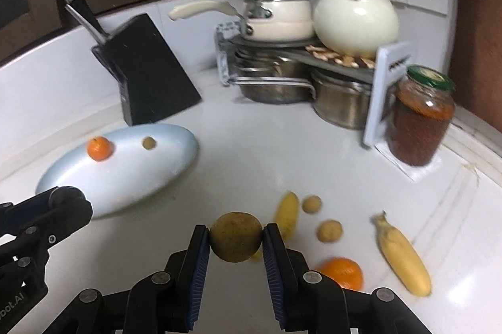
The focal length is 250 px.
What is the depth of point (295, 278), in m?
0.08
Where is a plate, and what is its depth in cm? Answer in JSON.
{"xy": [132, 174], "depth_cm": 37.2}
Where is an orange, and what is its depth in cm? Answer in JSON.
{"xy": [343, 271], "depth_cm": 18.8}
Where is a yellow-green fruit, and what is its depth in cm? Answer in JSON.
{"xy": [237, 233], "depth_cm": 11.4}
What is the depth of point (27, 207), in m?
0.12
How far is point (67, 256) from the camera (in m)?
0.26
